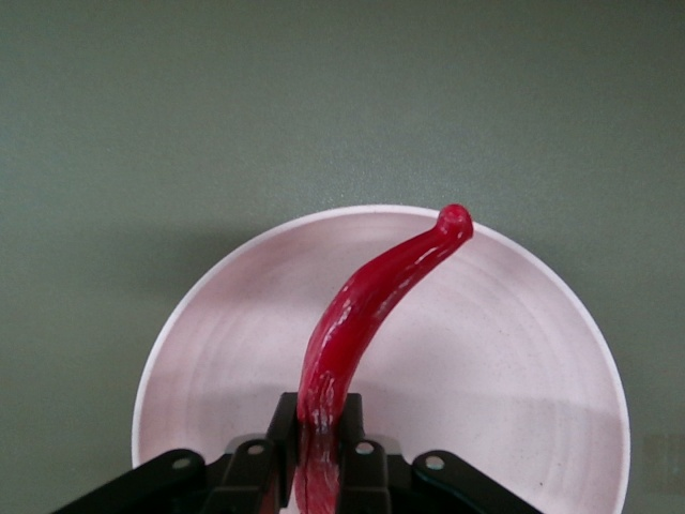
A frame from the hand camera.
Tell me how much more distant the pink plate near column 514, row 353 is than the chili pepper near column 364, row 311. (Unit: centimetres)
4.5 cm
Which has the lower depth value, pixel column 511, row 425 or pixel column 353, row 290?
pixel column 353, row 290
How far apart, point to point, are the chili pepper near column 364, row 311 and pixel column 112, row 312? (Unit: centimetres)
12.6 cm
How much distance lies between the pink plate near column 514, row 353 and pixel column 294, row 383, point to point? (Unit: centimetres)
9.6 cm
Determine the distance from pixel column 39, row 290 to pixel column 34, row 202. (Unit: centimetres)
4.0 cm
Estimate the real-world distance between pixel column 353, row 290 and pixel column 511, row 425. (Unit: centimetres)
10.6 cm
Is the gap between the camera and pixel column 39, row 290 smaller than 8 cm? Answer yes or no.
no
Depth of pixel column 112, row 312 from the viewer? (Unit: centimetres)
18.8 cm
